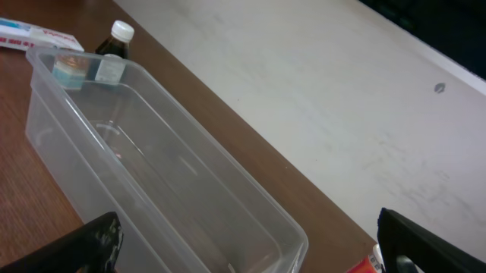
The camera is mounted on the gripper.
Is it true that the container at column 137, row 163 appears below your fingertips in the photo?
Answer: no
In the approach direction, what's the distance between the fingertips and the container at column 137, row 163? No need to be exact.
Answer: 22 cm
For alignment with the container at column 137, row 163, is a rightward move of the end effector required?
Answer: no
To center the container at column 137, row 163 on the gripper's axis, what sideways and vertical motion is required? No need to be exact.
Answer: left: 14 cm, down: 10 cm
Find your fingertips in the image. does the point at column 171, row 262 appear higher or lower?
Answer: lower
